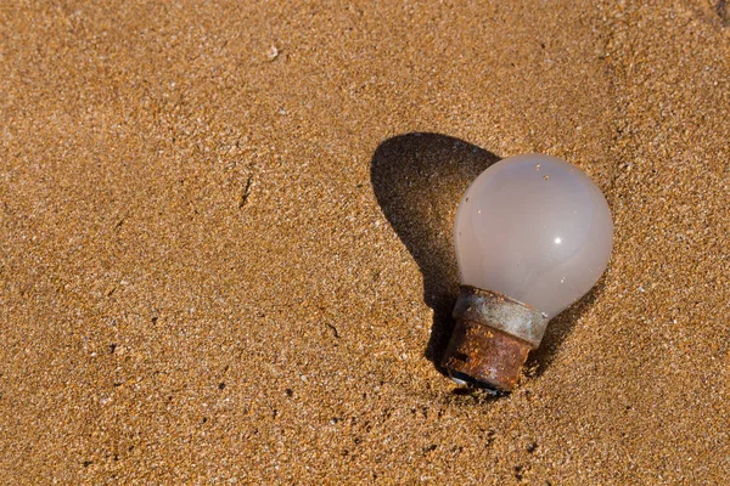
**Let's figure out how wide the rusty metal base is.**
~2.2 centimeters

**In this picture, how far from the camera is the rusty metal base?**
~35.2 centimeters

